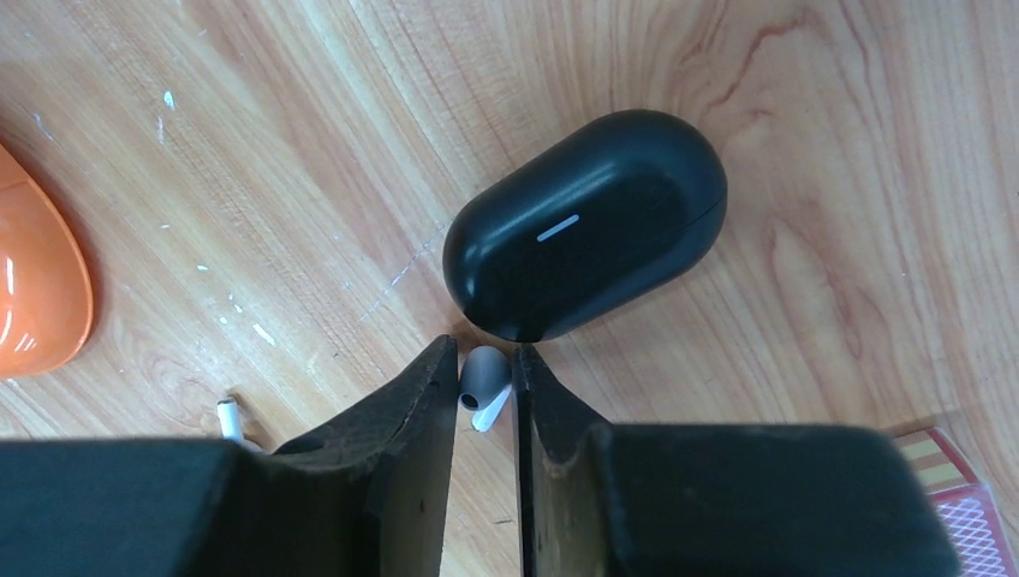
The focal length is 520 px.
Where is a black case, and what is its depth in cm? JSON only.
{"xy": [589, 224], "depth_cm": 10.7}
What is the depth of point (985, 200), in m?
0.12
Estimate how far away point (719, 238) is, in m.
0.13
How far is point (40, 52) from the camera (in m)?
0.13
